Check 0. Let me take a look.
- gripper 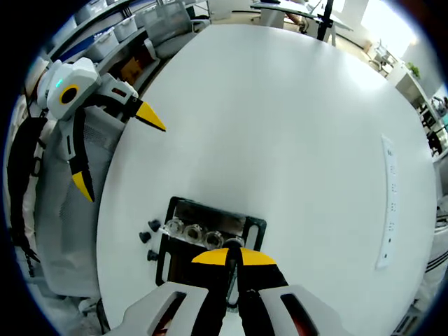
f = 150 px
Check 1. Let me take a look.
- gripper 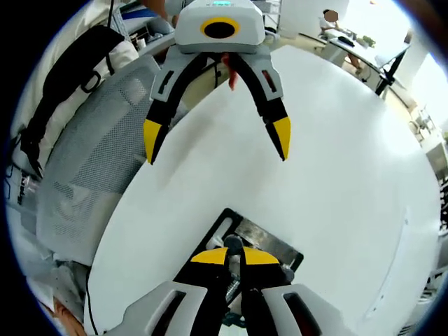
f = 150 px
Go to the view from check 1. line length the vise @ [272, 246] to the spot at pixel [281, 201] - 8 cm
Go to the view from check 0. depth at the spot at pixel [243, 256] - 9 cm
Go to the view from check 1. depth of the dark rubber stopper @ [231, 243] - 12 cm
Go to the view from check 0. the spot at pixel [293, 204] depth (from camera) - 19 cm
